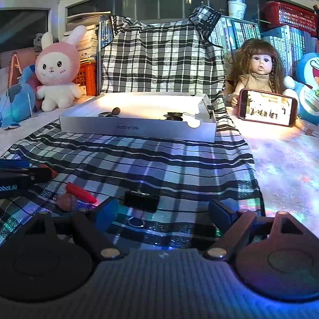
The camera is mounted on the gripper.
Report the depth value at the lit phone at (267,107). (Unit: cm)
It's about 38.2 centimetres away.
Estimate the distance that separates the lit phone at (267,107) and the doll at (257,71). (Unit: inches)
About 4.3 inches, straight-line.
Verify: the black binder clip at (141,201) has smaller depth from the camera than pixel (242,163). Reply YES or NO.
YES.
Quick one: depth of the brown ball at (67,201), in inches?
I'd estimate 6.4 inches.
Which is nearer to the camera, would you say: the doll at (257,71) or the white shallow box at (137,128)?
Should be the white shallow box.
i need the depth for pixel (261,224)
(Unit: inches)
Around 3.1 inches.
